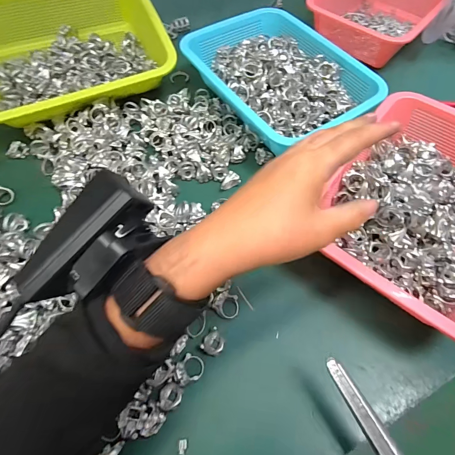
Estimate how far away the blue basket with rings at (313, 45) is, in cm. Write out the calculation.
Edge pixels: (179, 45), (387, 94)
Real span ≈ 31.4 cm
Span in pixels = sqrt((387 - 179)^2 + (94 - 45)^2) = 214 px
Focal length ≈ 310 px
Distance = focal length * real span / span in pixels = 310 * 31.4 / 214 = 45.5 cm
